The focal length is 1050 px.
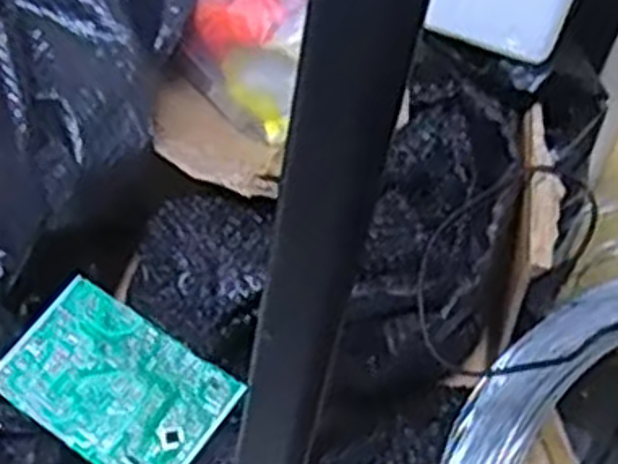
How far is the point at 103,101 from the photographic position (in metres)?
0.782

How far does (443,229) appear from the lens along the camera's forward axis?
2.544 ft

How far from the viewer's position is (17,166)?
761 mm

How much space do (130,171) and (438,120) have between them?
0.239 metres

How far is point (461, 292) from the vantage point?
0.748 meters

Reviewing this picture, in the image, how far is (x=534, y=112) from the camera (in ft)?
2.664

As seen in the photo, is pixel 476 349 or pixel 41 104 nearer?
pixel 41 104

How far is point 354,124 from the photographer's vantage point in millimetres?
365

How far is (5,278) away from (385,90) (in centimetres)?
51.0

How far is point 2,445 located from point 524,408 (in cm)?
40.5

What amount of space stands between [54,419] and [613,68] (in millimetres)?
551

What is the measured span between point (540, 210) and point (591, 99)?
0.375 feet

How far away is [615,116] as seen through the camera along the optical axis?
3.118 ft

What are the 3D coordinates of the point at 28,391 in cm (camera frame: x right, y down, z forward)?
(-22.1, 12.6, 81.0)

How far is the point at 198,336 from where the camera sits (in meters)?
0.784

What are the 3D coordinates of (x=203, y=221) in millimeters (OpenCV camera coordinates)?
(-80, -8, 794)

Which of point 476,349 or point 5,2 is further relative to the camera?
point 476,349

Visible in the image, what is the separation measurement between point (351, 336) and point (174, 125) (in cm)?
23.3

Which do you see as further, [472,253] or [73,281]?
[73,281]

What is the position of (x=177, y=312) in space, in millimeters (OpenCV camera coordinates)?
(-99, 61, 786)

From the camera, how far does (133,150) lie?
30.95 inches
